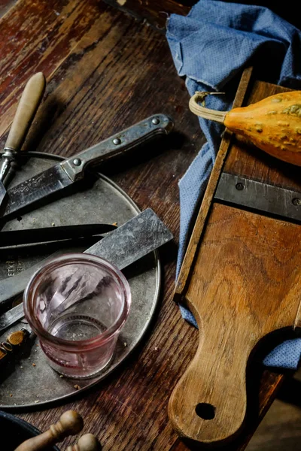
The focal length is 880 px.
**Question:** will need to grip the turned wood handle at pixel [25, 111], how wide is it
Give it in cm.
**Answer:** The turned wood handle at pixel [25, 111]: about 1.9cm.

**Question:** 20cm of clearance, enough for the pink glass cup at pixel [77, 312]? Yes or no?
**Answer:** yes

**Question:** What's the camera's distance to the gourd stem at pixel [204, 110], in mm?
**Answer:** Depth: 879mm.

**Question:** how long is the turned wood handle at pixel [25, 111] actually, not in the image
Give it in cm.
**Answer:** That's around 8.2cm.

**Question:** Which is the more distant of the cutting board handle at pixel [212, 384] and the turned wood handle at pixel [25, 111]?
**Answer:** I'd go with the turned wood handle.

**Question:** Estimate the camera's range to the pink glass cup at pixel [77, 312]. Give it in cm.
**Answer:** Maybe 81.4cm.

